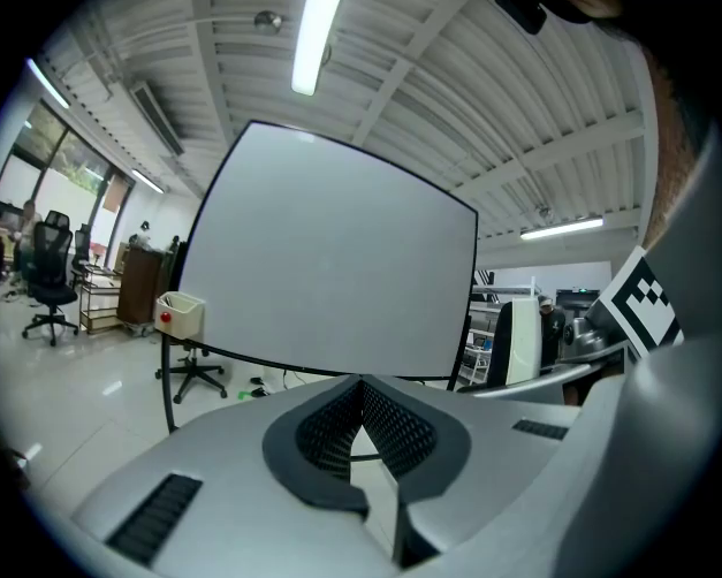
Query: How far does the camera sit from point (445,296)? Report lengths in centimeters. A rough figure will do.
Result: 70
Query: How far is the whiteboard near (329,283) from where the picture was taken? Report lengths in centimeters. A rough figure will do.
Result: 56
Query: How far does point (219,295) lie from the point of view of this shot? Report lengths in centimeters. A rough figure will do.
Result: 45
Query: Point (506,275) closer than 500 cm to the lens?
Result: yes
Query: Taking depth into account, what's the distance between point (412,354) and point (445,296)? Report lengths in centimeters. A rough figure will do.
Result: 28
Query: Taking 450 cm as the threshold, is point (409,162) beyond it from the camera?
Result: no
